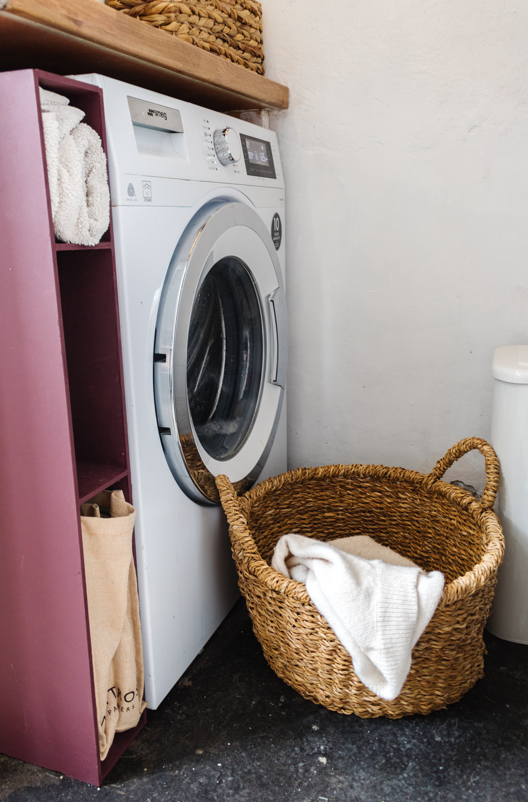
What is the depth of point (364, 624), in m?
1.097
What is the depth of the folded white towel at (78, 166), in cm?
91.2
